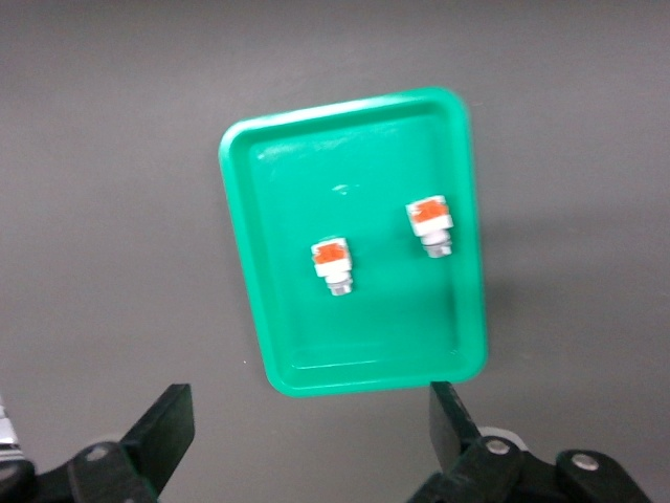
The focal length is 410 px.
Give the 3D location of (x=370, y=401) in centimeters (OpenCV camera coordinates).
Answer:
(4.2, 19.0, 52.9)

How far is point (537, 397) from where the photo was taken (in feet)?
1.664

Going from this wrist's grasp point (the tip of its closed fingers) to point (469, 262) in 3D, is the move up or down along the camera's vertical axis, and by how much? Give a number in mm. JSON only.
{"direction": "up", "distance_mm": 55}

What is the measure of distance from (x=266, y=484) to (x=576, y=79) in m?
0.639

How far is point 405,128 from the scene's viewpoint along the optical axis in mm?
443

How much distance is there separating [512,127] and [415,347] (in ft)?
0.908

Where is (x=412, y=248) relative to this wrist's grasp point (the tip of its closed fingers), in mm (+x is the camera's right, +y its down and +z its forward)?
(98, -71, 311)

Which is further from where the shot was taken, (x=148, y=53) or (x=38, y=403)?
(x=38, y=403)

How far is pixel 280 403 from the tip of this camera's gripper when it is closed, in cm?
40.6

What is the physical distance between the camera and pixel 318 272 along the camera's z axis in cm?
46.1

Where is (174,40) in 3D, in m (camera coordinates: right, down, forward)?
(-0.179, -0.236, 0.440)

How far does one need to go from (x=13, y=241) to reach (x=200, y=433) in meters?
0.352

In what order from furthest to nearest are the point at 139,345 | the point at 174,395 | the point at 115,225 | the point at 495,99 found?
the point at 139,345, the point at 115,225, the point at 495,99, the point at 174,395

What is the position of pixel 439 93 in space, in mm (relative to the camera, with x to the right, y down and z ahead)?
(102, -163, 408)

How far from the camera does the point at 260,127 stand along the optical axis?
435 mm

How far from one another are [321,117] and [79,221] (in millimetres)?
331

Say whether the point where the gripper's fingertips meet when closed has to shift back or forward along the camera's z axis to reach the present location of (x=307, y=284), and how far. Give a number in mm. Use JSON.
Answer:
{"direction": "forward", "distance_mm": 332}

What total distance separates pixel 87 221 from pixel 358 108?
0.360 m

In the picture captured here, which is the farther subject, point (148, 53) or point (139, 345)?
point (139, 345)

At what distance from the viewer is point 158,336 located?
1.746 feet

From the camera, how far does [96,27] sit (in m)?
0.444

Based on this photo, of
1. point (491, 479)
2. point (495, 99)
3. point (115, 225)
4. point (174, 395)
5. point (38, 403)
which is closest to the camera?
point (491, 479)

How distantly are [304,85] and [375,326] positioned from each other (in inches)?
11.47

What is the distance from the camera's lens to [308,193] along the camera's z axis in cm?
46.9

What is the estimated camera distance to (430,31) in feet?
1.369

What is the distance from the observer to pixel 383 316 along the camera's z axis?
49.8 centimetres
